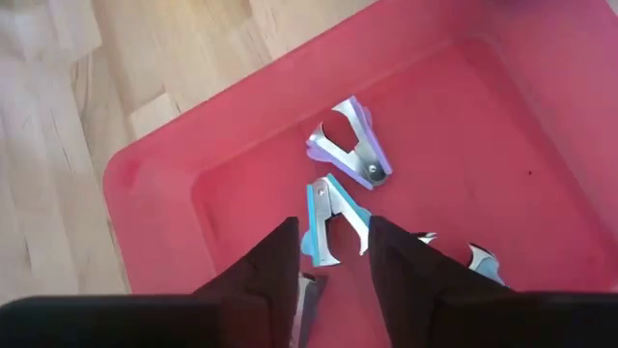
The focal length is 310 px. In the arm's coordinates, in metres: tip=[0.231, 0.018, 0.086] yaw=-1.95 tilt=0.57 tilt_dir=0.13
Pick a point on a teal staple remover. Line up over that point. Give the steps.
Teal staple remover: pixel (331, 202)
Going straight down, the gripper lands at: (368, 223)
Offset right in the image ≈ -0.019 m
Offset up in the image ≈ 0.014 m
Image right, in the arm's axes = (cos(yaw), sin(yaw)) = (cos(-1.95), sin(-1.95)) = (-0.370, -0.929)
Image up, in the arm's axes = (-sin(yaw), cos(yaw)) = (0.929, -0.370)
Move = offset right * image right + offset up * image up = -0.019 * (-0.370, -0.929) + 0.014 * (0.929, -0.370) = (0.020, 0.012) m
Goal = tip + move = (0.231, 0.018) + (0.020, 0.012) = (0.251, 0.030) m
Distance to move = sqrt(0.020^2 + 0.012^2) = 0.023 m
Lined up already (within 0.02 m)? 0.023 >= 0.02, so no
